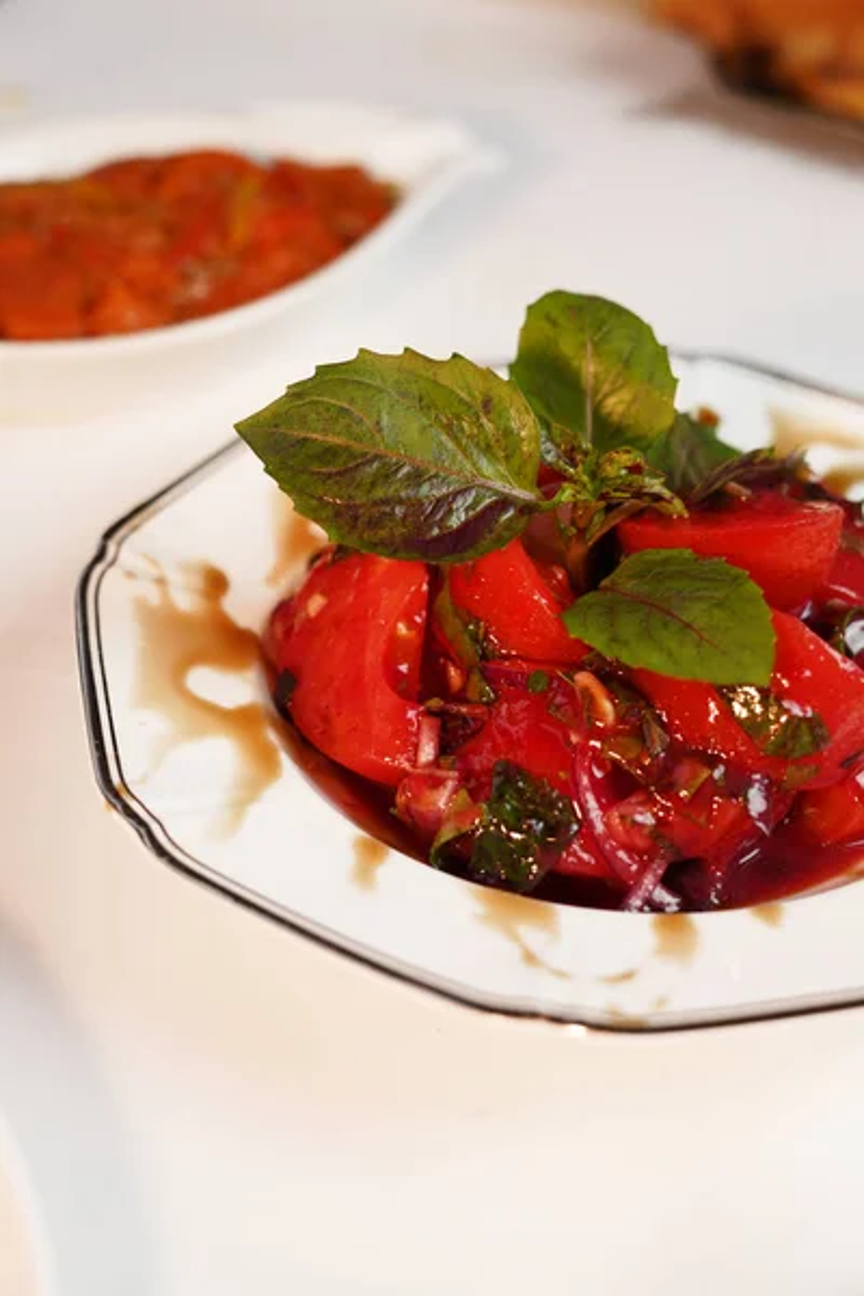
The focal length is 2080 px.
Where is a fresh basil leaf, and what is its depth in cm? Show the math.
Pixel: (405, 454)
Edges: (238, 426), (536, 476)
Span in pixels = √((536 - 238)² + (476 - 426)²) = 302 px
True span ≈ 5.3 cm
Depth = focal length × true span / span in pixels = 2080 × 5.3 / 302 = 36.5 cm
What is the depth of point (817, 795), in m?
0.384
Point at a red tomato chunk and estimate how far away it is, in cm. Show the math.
Pixel: (754, 541)
Edges: (621, 525), (837, 549)
Span in pixels = √((837 - 621)² + (549 - 525)²) = 217 px
True span ≈ 4.0 cm
Depth = focal length × true span / span in pixels = 2080 × 4.0 / 217 = 38.3 cm
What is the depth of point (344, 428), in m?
0.365
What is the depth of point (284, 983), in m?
0.362
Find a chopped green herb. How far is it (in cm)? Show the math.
Pixel: (776, 722)
Edges: (718, 690), (821, 748)
Span in pixels = √((821 - 718)² + (748 - 690)²) = 118 px
True span ≈ 2.1 cm
Depth = focal length × true span / span in pixels = 2080 × 2.1 / 118 = 37.0 cm
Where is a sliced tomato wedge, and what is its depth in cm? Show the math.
Pixel: (355, 662)
Edges: (348, 558), (366, 776)
Span in pixels = √((366 - 348)² + (776 - 558)²) = 219 px
True span ≈ 4.1 cm
Depth = focal length × true span / span in pixels = 2080 × 4.1 / 219 = 38.9 cm
